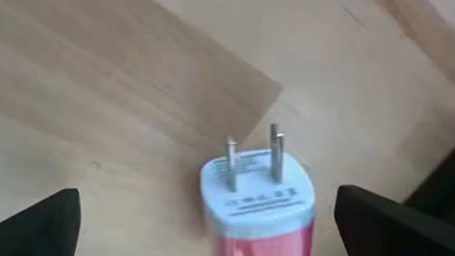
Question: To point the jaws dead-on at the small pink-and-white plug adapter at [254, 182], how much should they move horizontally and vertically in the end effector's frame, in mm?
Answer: 11 mm right / 4 mm up

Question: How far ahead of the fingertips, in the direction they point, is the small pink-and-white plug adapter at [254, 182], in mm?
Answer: about 8 mm

